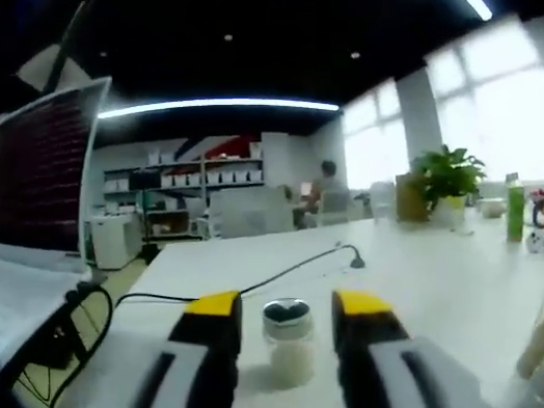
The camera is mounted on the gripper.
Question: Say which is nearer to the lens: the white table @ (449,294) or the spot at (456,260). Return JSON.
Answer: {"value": "white table @ (449,294)"}

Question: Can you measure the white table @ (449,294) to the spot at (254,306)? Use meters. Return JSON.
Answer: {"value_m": 0.344}

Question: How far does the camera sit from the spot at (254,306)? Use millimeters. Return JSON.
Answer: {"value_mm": 347}

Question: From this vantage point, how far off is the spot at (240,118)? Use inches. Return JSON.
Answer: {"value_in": 197.6}

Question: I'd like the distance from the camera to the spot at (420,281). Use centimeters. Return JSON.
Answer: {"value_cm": 33.2}

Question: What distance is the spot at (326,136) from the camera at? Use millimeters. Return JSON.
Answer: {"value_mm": 5114}

